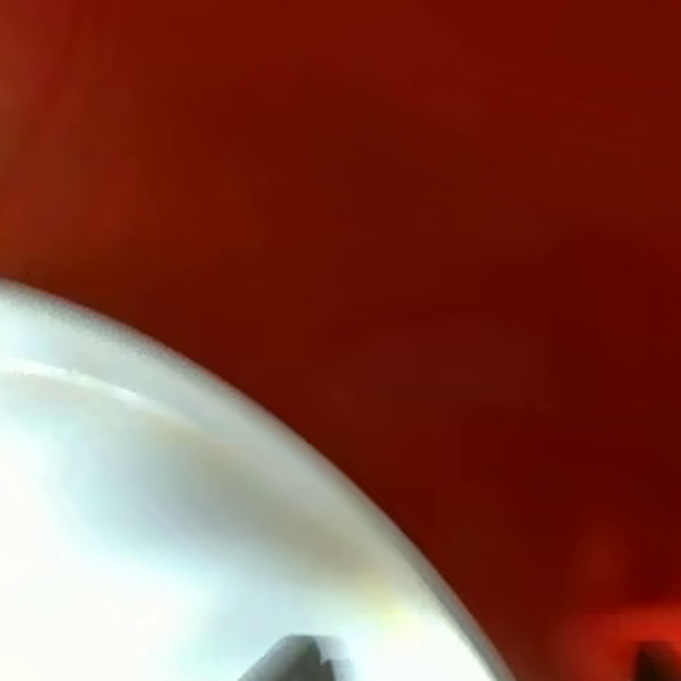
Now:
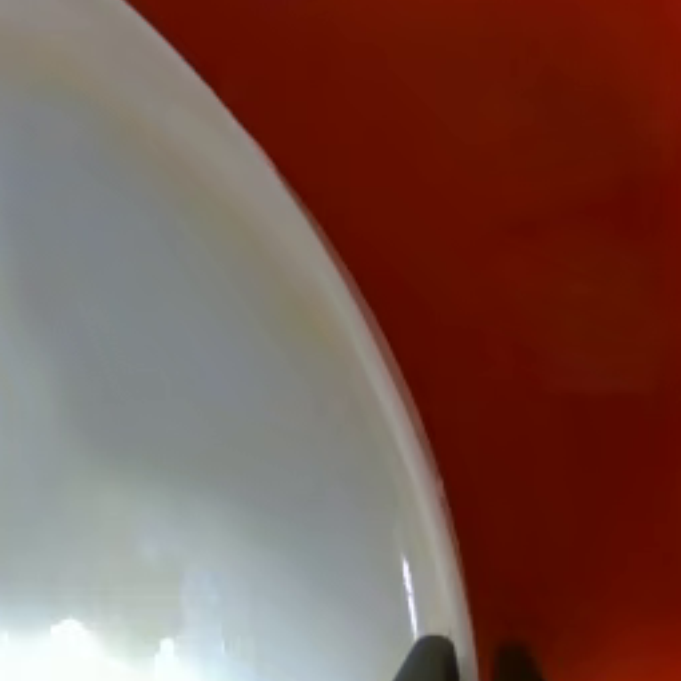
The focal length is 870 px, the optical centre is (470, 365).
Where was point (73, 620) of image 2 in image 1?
out of view
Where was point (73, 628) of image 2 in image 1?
out of view
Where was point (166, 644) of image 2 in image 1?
out of view
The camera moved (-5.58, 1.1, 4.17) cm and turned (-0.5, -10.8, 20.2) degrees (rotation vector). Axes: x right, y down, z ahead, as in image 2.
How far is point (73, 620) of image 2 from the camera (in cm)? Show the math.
In image 1: out of view, so can't triangulate
Depth by eye ≈ 12.1 cm
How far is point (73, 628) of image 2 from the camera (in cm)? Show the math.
In image 1: out of view, so can't triangulate
Depth by eye ≈ 12.1 cm
